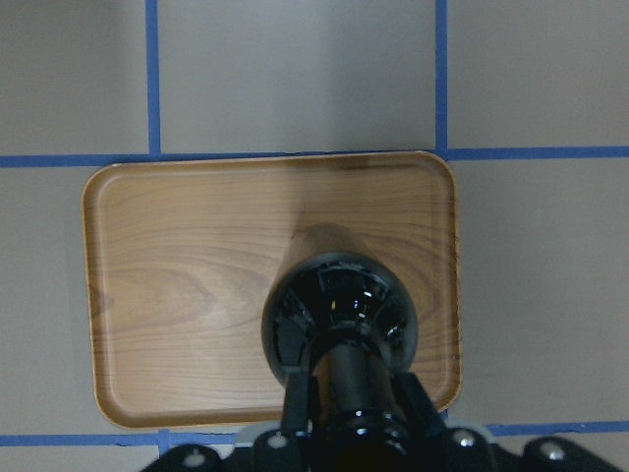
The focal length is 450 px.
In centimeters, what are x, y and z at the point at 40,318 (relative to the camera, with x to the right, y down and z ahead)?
(-23.9, 7.1, 39.0)

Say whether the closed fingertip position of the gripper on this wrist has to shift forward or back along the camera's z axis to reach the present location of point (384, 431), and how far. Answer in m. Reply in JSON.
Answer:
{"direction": "back", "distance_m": 0.043}

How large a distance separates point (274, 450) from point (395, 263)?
11.46 inches

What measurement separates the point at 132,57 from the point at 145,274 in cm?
18.3

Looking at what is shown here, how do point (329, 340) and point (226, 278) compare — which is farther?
point (226, 278)

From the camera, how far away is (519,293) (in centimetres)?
39.6

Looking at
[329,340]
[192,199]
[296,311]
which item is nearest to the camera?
[329,340]

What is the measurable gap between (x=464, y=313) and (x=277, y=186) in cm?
19.5

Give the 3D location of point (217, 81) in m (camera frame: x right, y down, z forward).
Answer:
(-0.085, -0.130, 0.383)

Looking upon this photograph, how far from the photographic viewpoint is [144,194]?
1.259 feet

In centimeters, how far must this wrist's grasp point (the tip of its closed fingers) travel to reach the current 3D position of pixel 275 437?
5.2

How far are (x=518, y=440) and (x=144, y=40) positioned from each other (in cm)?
47.3

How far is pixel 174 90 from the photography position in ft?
1.25

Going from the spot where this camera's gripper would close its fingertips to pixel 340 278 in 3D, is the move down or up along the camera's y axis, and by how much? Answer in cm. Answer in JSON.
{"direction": "up", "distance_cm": 4.0}

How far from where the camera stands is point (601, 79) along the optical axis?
38.8cm

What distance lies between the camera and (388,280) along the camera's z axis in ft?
0.67

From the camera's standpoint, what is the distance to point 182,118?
38.4cm

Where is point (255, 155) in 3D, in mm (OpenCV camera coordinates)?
(-54, -67, 386)

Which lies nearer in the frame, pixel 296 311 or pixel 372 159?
pixel 296 311

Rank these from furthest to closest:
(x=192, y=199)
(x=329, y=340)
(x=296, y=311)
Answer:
(x=192, y=199)
(x=296, y=311)
(x=329, y=340)

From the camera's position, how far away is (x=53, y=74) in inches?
14.98

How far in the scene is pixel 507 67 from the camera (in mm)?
386

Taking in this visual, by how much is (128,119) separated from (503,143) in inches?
12.59

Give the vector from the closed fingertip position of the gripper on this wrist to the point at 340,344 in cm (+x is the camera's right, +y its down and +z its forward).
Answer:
(-0.4, -1.8, 0.8)

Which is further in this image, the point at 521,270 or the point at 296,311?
the point at 521,270

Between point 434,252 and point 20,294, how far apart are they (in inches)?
14.08

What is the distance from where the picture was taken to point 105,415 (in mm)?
381
